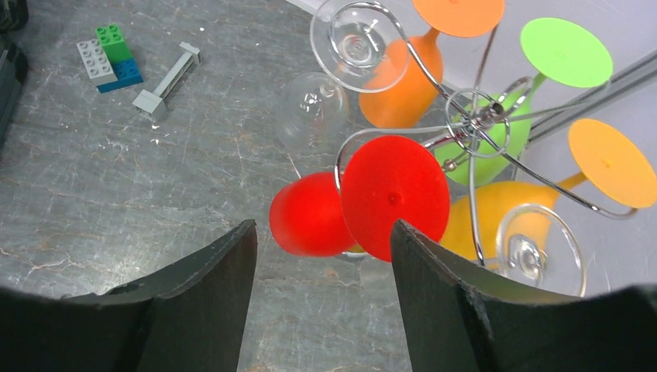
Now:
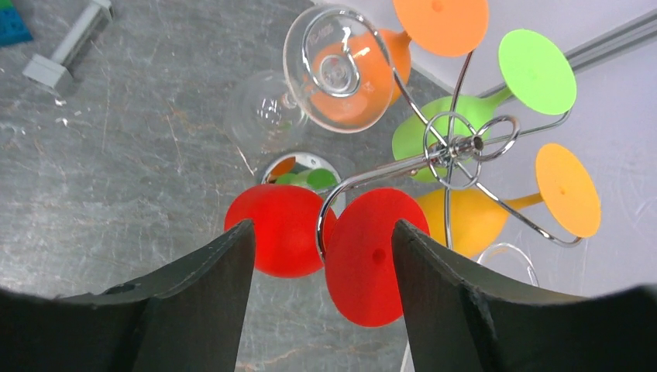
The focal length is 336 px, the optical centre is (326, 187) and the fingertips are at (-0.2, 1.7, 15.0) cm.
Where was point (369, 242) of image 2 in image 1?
[386, 186]
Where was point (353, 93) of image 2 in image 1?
[375, 63]
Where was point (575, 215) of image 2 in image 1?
[626, 187]
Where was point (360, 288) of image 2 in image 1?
[376, 225]
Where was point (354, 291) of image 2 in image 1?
[371, 231]
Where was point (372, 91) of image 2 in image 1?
[389, 61]
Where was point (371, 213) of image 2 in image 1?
[387, 159]
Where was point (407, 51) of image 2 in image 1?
[436, 49]
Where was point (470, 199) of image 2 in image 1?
[512, 188]
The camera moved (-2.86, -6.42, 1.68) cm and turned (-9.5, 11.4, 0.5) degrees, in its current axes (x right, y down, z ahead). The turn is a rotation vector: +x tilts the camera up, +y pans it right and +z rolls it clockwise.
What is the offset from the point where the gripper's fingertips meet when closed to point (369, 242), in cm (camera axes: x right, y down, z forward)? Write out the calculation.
In image 1: (386, 186)
Lens distortion: small
Without the rotation = (386, 186) rotated by (9.5, -11.4, -0.5) degrees = (318, 130)
Shift in y = 130 − 242 = -112 px
Pixels from centre = 130 − 187 = -57 px
Depth = (focal length × move down − pixels from centre × move ahead) ÷ shift = (336 × (-6.42) − (-57) × 1.68) ÷ (-112) = (-2157.12 − (-95.76)) ÷ (-112) = -2061.36 ÷ (-112) = 18.4 cm
Right of the camera = (x − centre x) × depth ÷ focal length = (369 − 326) × 18.4 ÷ 336 = 2.4 cm
Down from the camera = (y − centre y) × depth ÷ focal length = (242 − 187) × 18.4 ÷ 336 = 3.0 cm
Offset = (right, down, depth) − fingertips = (2.4, 3.0, 18.4) − (-0.2, 1.7, 15.0) = (2.6, 1.3, 3.4) cm
If I closed now, would that point be between the fingertips? no
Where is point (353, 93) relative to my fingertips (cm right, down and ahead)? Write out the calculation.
In image 1: (375, 63)
Lens distortion: small
Without the rotation = (375, 63) rotated by (9.5, -11.4, -0.5) degrees = (307, -4)
Shift in y = -4 − 93 = -97 px
Pixels from centre = -4 − 187 = -191 px
Depth = (focal length × move down − pixels from centre × move ahead) ÷ shift = (336 × (-6.42) − (-191) × 1.68) ÷ (-97) = (-2157.12 − (-320.88)) ÷ (-97) = -1836.24 ÷ (-97) = 18.9 cm
Right of the camera = (x − centre x) × depth ÷ focal length = (353 − 326) × 18.9 ÷ 336 = 1.5 cm
Down from the camera = (y − centre y) × depth ÷ focal length = (93 − 187) × 18.9 ÷ 336 = -5.3 cm
Offset = (right, down, depth) − fingertips = (1.5, -5.3, 18.9) − (-0.2, 1.7, 15.0) = (1.7, -7.0, 3.9) cm
If I closed now, would that point be between the fingertips? no
